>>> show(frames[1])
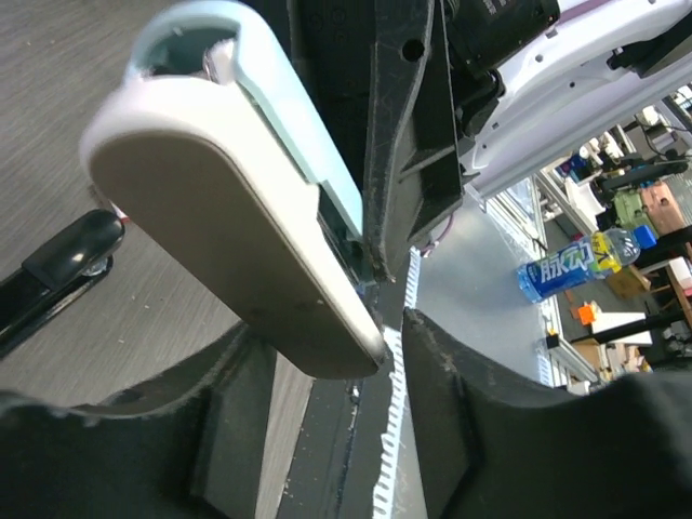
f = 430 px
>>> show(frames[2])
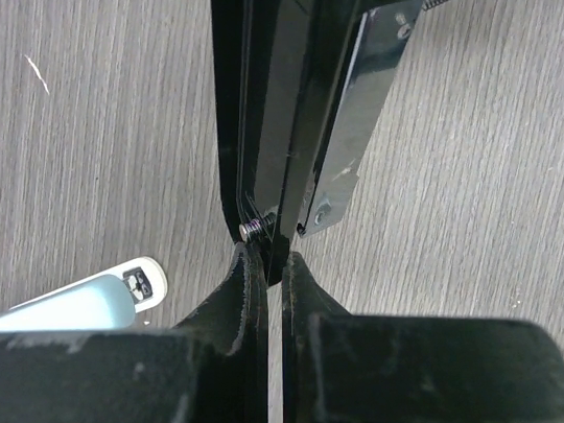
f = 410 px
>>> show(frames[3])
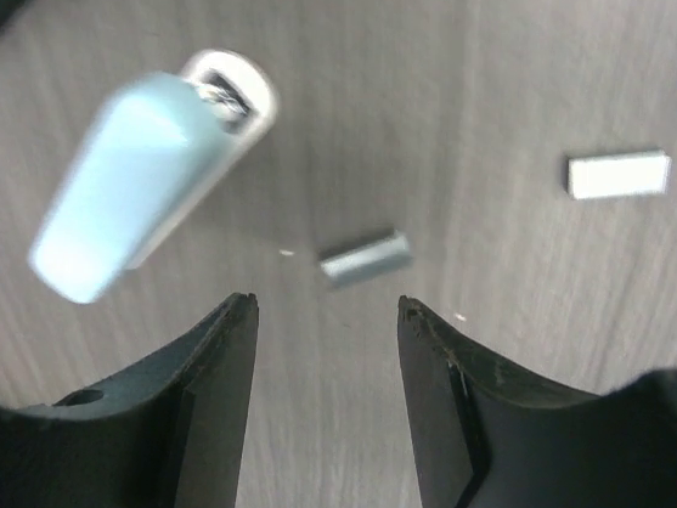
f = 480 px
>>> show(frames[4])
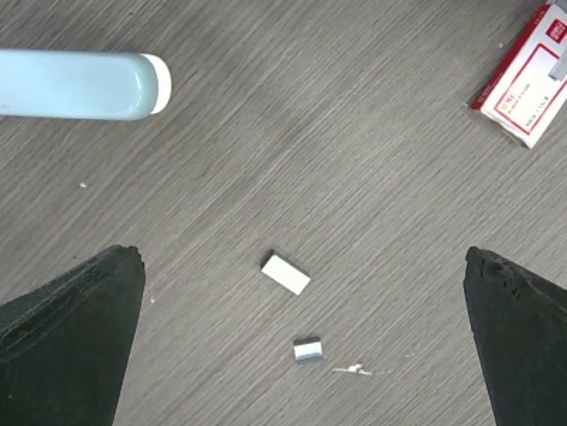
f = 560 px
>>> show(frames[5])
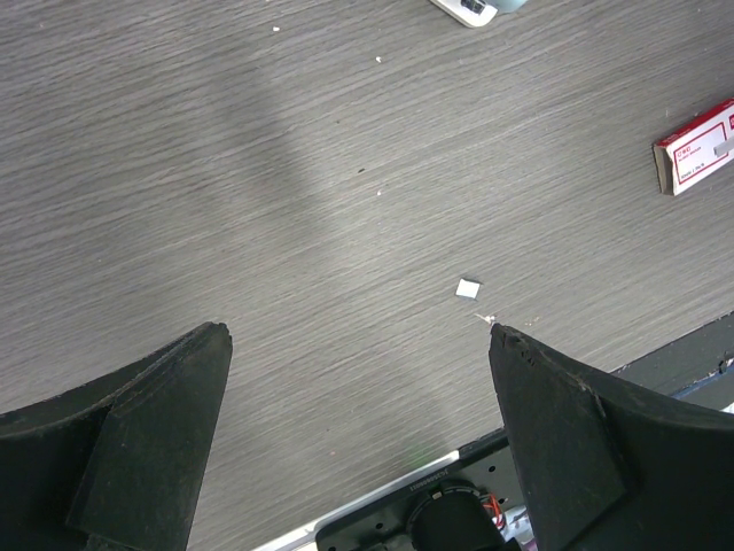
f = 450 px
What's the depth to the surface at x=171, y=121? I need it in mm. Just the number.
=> 228
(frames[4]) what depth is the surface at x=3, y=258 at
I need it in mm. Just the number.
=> 300
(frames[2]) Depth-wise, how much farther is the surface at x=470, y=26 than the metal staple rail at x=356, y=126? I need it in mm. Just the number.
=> 113
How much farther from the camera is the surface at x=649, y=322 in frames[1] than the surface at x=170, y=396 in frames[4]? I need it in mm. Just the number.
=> 2388
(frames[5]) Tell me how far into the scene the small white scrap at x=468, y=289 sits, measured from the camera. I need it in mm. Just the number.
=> 309
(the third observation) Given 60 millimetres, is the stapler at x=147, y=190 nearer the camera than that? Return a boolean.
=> False
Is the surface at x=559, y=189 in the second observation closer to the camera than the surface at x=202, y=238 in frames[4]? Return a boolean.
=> True
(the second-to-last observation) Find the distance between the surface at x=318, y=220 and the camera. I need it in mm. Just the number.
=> 309
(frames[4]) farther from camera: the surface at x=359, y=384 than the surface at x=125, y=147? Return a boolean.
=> True
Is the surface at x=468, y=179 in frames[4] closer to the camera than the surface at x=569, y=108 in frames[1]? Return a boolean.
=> True
